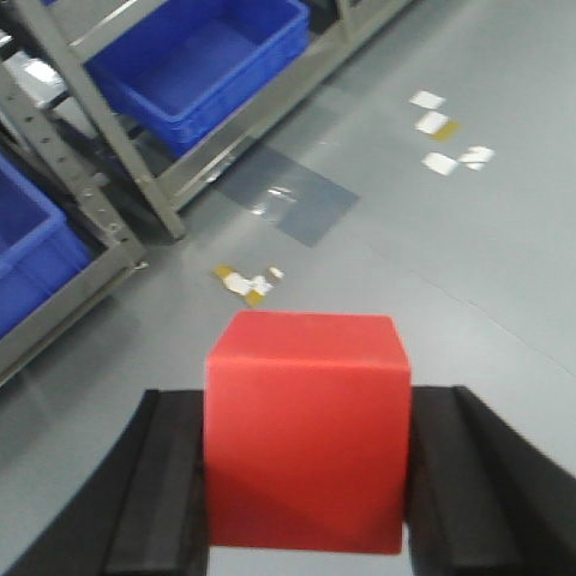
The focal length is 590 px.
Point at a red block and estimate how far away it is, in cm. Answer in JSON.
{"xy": [309, 390], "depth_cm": 10.4}
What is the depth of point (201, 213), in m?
1.47
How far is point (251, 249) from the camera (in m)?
1.47
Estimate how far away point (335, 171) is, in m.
1.53
